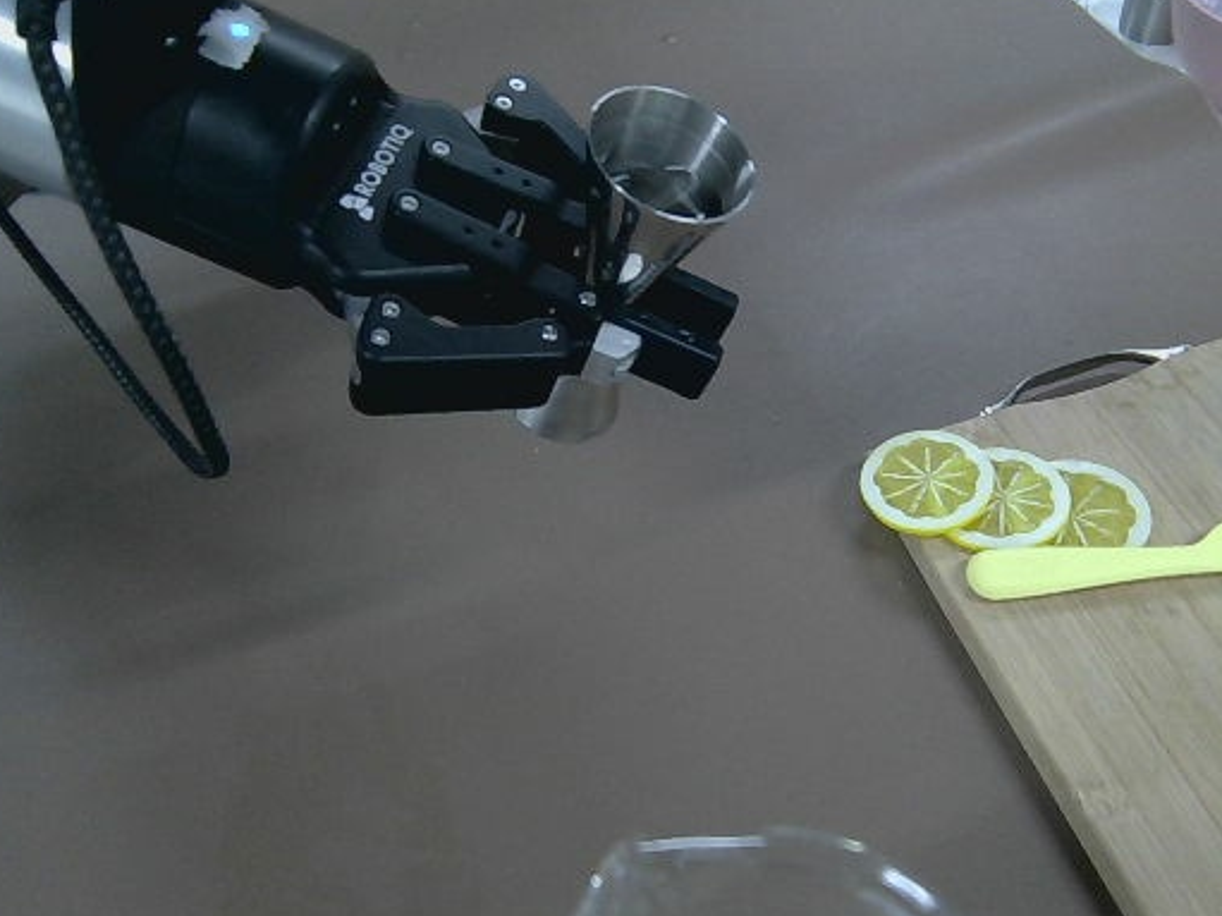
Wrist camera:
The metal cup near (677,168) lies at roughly 33.2 cm from the camera.
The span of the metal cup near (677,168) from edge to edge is 4.4 cm.
